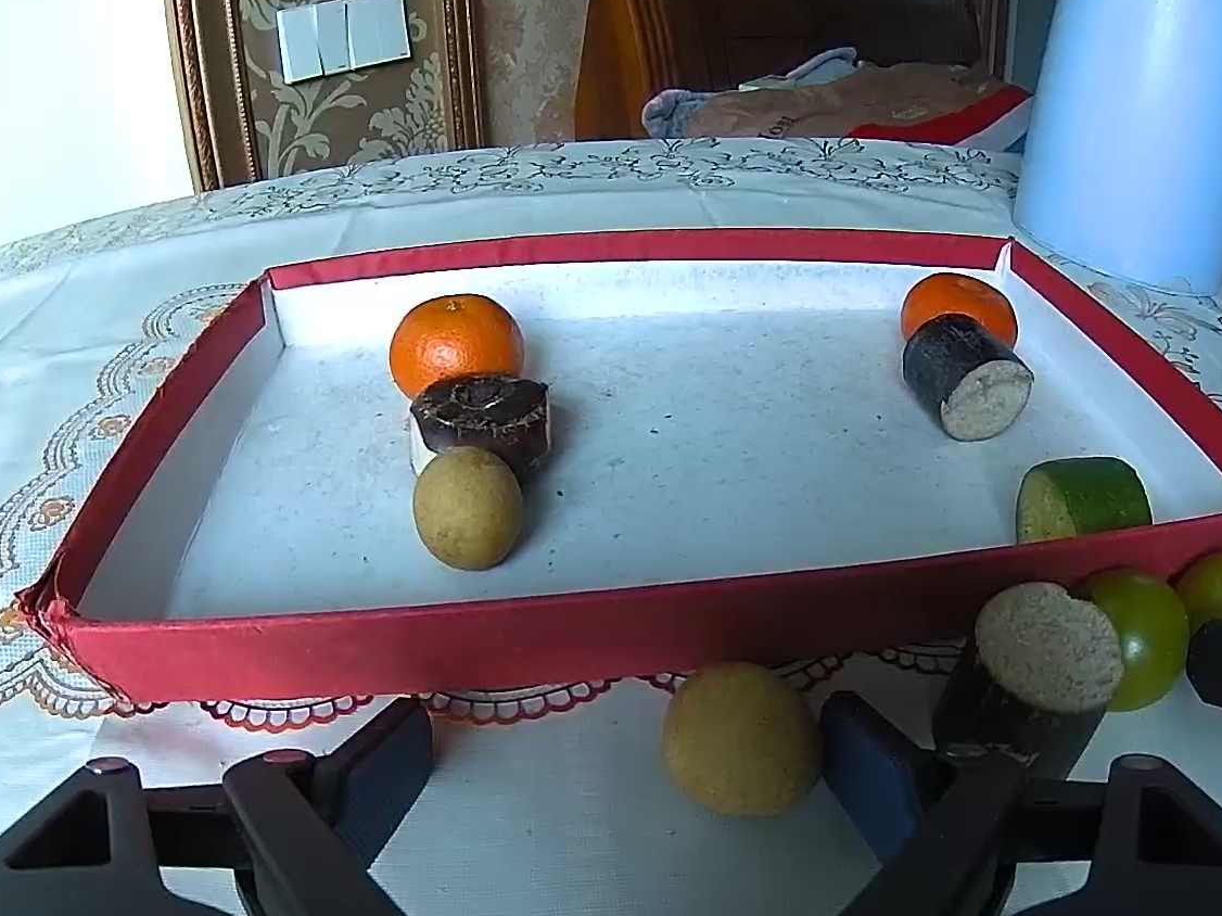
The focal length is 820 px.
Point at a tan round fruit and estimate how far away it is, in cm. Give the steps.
Location: (740, 738)
Opposite edges: (741, 663), (741, 815)
Span in pixels = 815 - 663 = 152 px
Physical span ≈ 2.8 cm
Depth = focal length * physical span / span in pixels = 820 * 2.8 / 152 = 15.1 cm
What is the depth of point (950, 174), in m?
0.534
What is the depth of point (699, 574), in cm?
20.0
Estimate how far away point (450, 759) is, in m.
0.159
